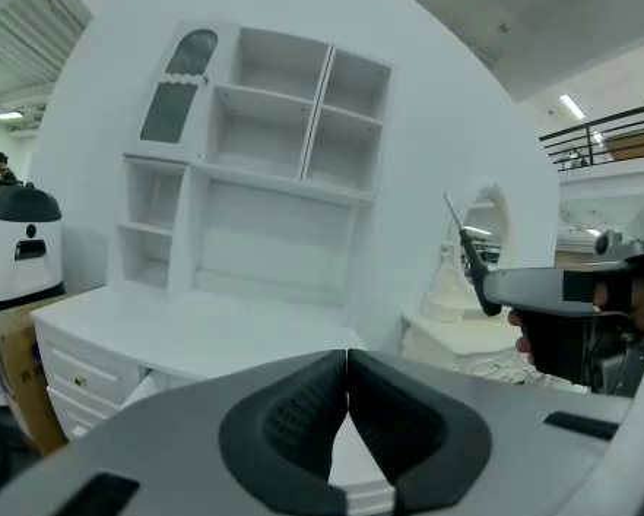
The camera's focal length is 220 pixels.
Q1. Which of the point at (459, 111) and the point at (209, 329) is the camera farther from?
A1. The point at (459, 111)

Q2. How far would I have to move to get from the point at (459, 111) to the point at (425, 73) in a straight line? I need it in cm.
A2. About 34.2cm

Q3. Which of the point at (162, 111) and the point at (343, 138) is the camera farther from?
A3. The point at (343, 138)

